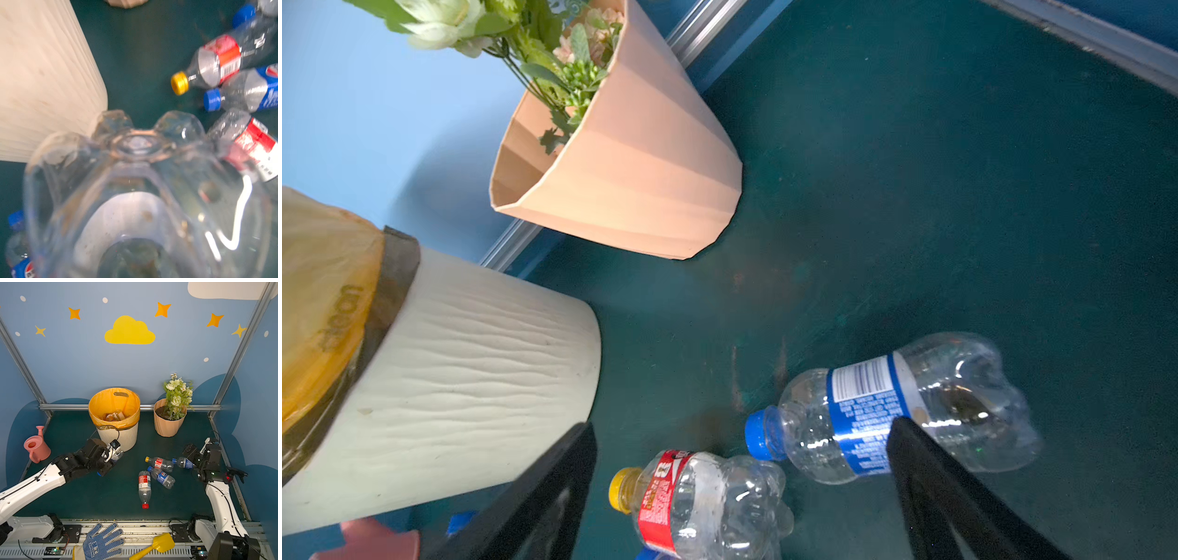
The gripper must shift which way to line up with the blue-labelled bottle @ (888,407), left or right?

right

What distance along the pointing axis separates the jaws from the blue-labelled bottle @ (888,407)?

approx. 4.9 cm

